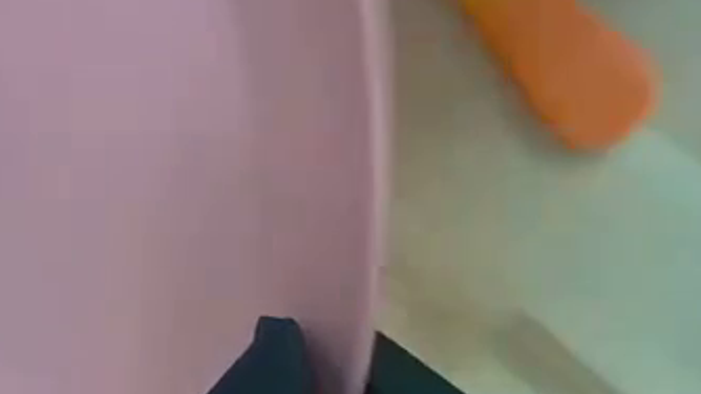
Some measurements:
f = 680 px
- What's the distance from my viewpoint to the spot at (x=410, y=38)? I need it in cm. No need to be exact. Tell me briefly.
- The spot at (x=410, y=38) has a depth from the camera of 16 cm.
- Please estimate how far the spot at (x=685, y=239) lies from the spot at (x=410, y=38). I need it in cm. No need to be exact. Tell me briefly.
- Straight-line distance, the spot at (x=685, y=239) to the spot at (x=410, y=38): 7 cm.
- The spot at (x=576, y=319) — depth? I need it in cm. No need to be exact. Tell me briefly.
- From where the picture was taken, the spot at (x=576, y=319) is about 15 cm away.
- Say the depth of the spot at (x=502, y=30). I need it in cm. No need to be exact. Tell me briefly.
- The spot at (x=502, y=30) sits 15 cm from the camera.
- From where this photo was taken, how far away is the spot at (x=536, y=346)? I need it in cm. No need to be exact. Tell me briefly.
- The camera is separated from the spot at (x=536, y=346) by 15 cm.
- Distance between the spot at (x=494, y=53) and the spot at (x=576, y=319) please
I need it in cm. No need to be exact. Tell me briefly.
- The spot at (x=576, y=319) lies at a distance from the spot at (x=494, y=53) of about 6 cm.
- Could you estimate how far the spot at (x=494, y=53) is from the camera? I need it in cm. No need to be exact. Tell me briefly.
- From where the picture was taken, the spot at (x=494, y=53) is about 15 cm away.
